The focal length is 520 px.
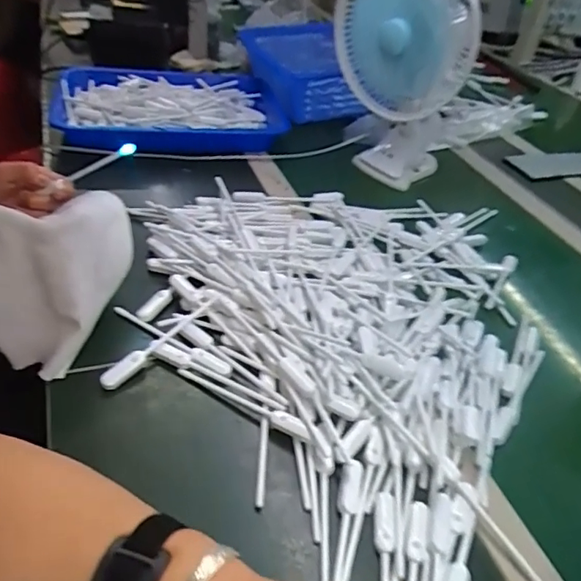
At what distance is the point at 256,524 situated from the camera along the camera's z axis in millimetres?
374

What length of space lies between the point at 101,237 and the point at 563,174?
79.8cm

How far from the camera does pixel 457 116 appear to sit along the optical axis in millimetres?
1073

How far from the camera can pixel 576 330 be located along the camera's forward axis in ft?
2.326

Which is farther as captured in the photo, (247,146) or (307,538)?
(247,146)

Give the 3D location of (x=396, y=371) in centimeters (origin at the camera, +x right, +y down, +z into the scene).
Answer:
(9.4, 7.2, 46.2)

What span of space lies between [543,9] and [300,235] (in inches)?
46.37

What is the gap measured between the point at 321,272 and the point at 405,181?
0.317 metres

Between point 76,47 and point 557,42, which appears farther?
point 557,42

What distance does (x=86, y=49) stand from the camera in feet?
4.015

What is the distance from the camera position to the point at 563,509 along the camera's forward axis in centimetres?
55.9

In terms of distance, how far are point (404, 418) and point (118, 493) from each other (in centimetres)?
24.5

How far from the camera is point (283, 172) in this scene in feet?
2.840

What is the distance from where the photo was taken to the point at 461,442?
446mm

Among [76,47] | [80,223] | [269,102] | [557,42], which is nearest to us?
[80,223]

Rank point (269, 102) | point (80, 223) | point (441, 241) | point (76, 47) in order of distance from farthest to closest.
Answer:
point (76, 47) → point (269, 102) → point (441, 241) → point (80, 223)

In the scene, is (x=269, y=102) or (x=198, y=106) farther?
(x=269, y=102)

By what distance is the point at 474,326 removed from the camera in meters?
0.564

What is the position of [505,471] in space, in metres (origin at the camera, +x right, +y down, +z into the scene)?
(0.242, 0.204, 0.580)

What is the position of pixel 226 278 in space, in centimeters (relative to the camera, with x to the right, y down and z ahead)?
(-6.7, -1.2, 54.3)

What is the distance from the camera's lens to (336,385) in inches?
17.79

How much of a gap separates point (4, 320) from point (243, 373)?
211 mm

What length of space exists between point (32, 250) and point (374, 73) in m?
0.585
